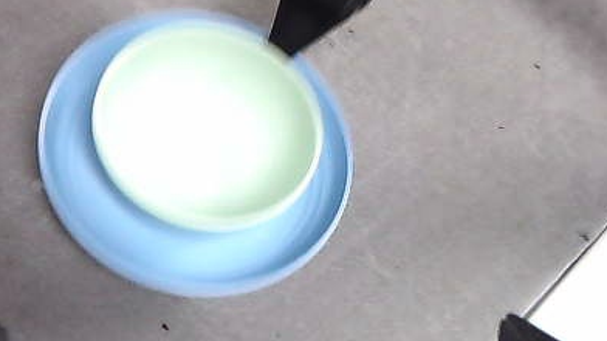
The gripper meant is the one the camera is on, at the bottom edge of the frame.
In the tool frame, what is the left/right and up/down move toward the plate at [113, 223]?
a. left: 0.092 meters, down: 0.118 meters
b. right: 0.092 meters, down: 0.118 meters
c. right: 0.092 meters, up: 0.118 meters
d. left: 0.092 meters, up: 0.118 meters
a

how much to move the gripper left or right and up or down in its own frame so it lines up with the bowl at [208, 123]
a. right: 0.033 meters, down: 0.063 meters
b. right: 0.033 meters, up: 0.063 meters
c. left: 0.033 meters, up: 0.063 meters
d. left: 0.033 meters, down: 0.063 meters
d

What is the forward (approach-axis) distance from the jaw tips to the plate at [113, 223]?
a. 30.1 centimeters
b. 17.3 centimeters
a

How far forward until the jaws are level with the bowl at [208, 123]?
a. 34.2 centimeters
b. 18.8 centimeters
a

